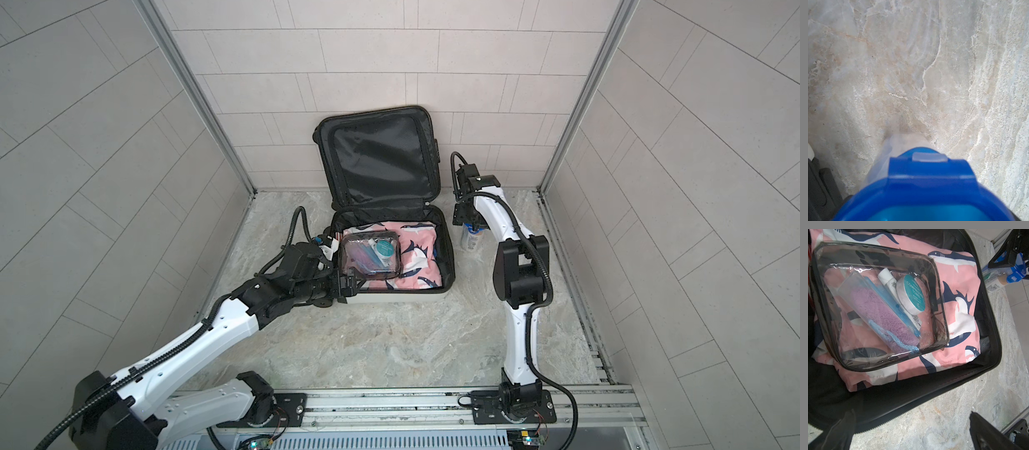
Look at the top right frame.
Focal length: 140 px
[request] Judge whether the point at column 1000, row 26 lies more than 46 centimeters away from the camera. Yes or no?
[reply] No.
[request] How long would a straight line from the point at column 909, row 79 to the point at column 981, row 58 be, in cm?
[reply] 11
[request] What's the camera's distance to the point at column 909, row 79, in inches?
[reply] 8
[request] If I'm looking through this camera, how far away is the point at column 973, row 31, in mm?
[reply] 204
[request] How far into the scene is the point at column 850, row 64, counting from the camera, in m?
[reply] 0.18
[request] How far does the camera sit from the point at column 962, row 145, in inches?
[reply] 8
